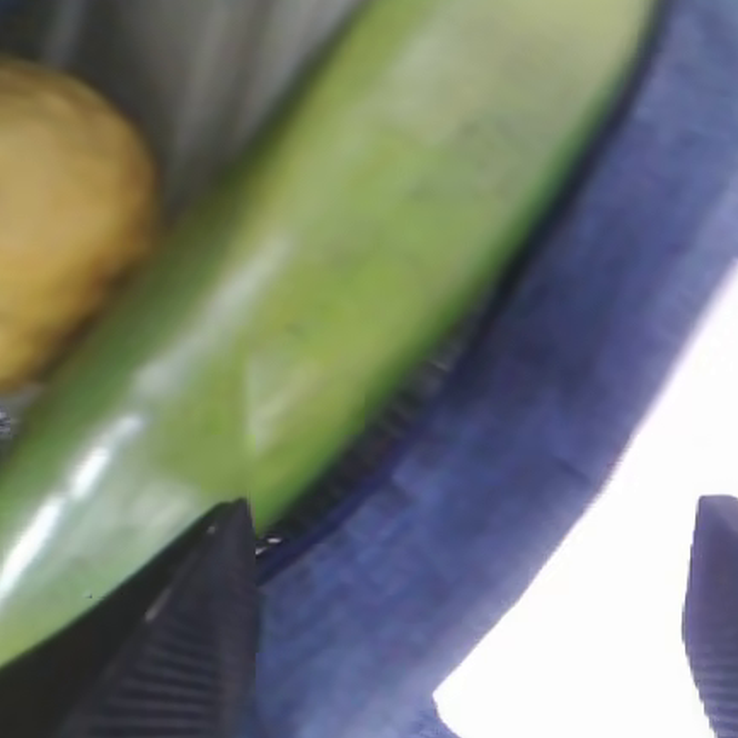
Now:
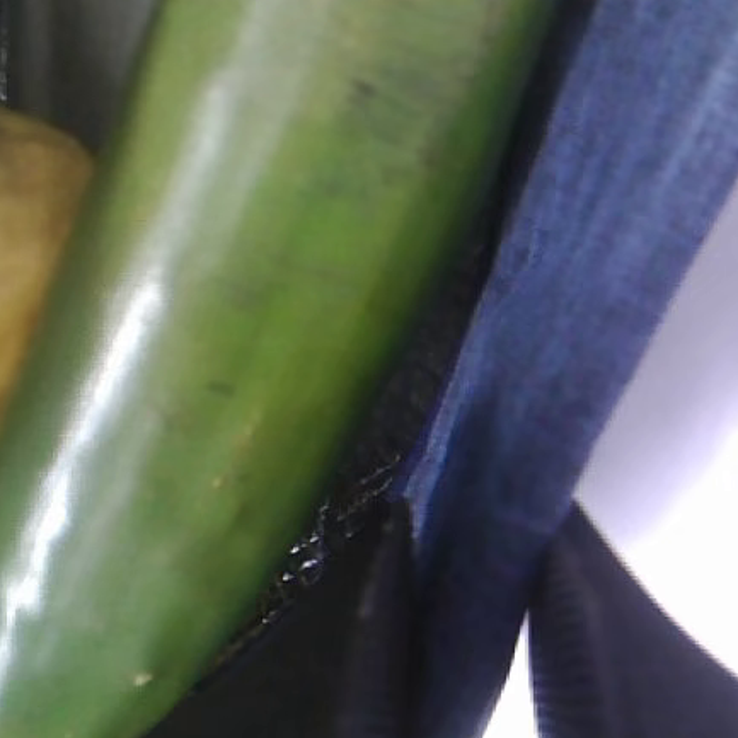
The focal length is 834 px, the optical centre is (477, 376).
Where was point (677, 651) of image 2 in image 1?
on the gripper
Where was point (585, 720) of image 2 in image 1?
on the gripper
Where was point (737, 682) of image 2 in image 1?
on the gripper
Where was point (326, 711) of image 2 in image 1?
on the gripper
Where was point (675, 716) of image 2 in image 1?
on the gripper
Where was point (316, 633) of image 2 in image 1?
on the gripper
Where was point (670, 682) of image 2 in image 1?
on the gripper
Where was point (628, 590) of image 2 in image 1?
on the gripper
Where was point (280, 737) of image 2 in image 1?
on the gripper
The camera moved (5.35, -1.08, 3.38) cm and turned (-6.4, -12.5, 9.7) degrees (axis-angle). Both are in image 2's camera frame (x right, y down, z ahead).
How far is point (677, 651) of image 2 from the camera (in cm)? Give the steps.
Match in image 1: it moves with the camera, so can't triangulate
Depth ≈ 7.9 cm
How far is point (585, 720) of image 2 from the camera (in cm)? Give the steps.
Match in image 1: it moves with the camera, so can't triangulate
Depth ≈ 7.8 cm
